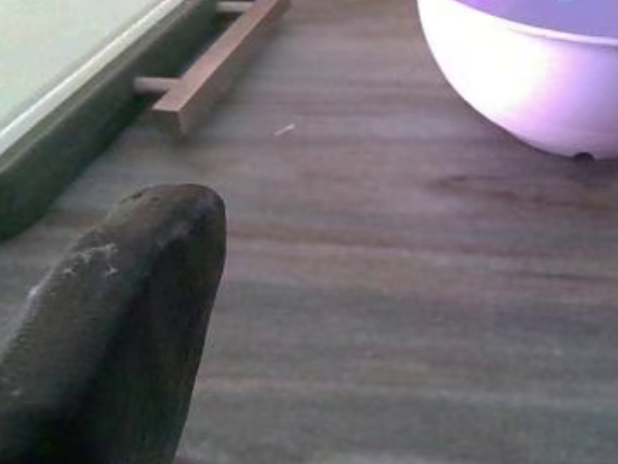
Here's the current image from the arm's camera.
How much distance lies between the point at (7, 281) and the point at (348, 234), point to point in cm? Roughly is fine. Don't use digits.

ten centimetres

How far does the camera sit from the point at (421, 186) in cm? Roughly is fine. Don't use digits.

twenty-four centimetres

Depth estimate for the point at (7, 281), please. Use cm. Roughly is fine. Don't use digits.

twenty-two centimetres

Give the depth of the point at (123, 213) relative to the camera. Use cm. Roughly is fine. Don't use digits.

nine centimetres

